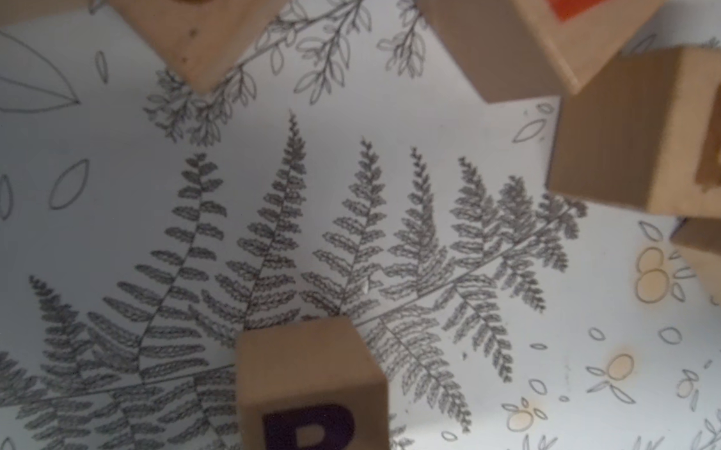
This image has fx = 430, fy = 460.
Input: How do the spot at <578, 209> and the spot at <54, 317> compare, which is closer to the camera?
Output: spot at <54, 317>
